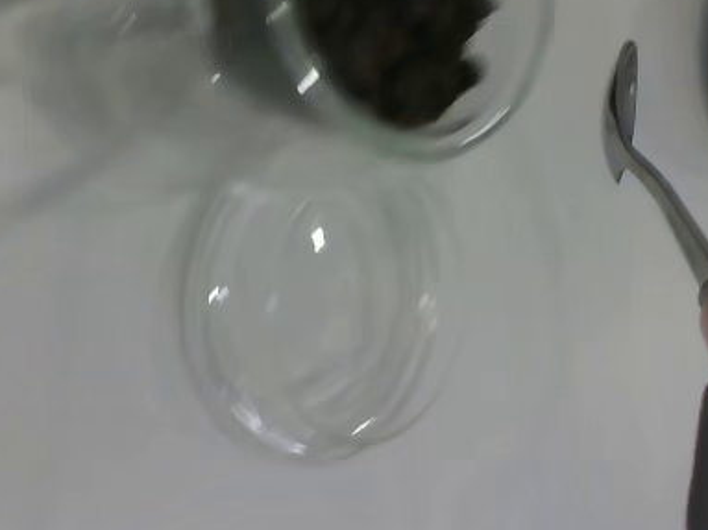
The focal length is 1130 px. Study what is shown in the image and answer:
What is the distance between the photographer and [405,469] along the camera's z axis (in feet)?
1.154

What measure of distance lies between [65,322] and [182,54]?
0.073m

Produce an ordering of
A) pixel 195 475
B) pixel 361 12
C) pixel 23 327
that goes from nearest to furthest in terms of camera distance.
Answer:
1. pixel 361 12
2. pixel 23 327
3. pixel 195 475

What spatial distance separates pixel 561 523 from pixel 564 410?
4.0 centimetres

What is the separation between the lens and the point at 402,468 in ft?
1.150

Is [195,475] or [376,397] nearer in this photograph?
[195,475]

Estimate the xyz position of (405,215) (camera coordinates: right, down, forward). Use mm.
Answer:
(16, -15, 347)

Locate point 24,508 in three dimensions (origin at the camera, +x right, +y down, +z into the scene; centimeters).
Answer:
(-7.4, 5.5, 26.4)

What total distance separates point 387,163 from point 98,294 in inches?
4.09

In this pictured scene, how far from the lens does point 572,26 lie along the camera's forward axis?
40.7 centimetres

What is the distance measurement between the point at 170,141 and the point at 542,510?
0.654 ft

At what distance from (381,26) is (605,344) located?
227 millimetres

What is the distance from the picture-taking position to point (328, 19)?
22.1 cm

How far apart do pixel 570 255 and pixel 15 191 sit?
216 millimetres

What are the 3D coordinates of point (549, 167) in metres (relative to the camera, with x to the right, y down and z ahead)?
(0.070, -0.035, 0.399)

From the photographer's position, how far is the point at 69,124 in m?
0.267

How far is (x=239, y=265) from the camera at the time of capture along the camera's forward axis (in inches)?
11.94

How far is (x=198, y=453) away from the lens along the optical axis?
29.7 centimetres

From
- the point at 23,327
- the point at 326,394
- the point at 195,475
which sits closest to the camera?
the point at 23,327

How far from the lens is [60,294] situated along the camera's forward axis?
268 mm

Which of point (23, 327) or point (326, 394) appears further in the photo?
point (326, 394)

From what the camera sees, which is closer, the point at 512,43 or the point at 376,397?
the point at 376,397

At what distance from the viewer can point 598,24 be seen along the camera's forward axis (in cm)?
41.8
